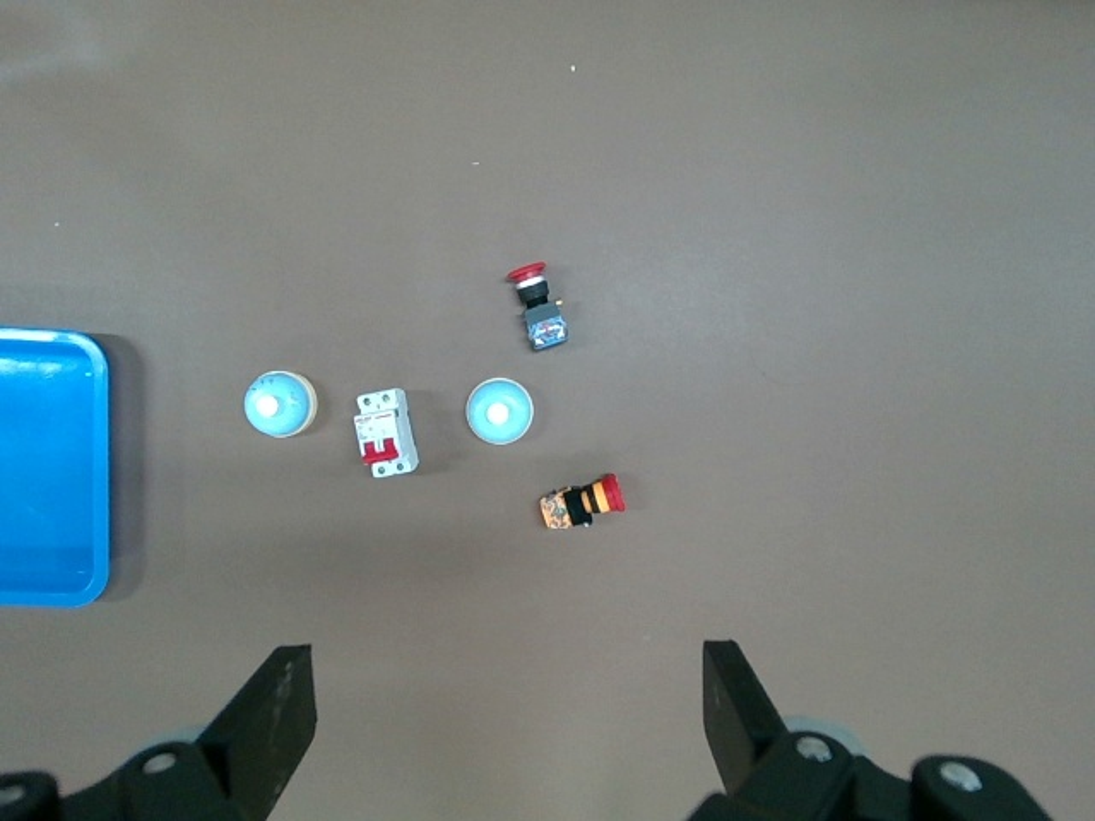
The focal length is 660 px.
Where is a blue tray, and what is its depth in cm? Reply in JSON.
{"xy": [55, 389], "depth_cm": 63.8}
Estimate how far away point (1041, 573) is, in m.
0.67
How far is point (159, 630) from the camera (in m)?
0.66
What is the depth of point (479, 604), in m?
0.66
